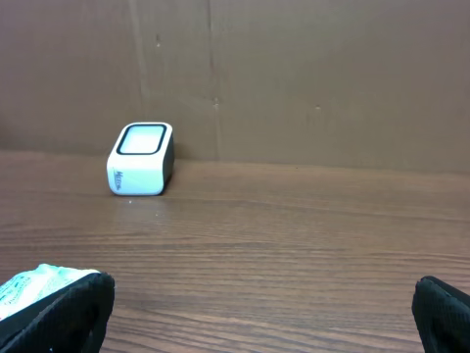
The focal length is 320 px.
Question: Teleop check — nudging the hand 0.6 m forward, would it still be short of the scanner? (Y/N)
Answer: N

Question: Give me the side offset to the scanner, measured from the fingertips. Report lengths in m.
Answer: 0.194 m left

